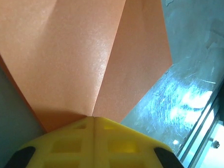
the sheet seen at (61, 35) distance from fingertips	2in
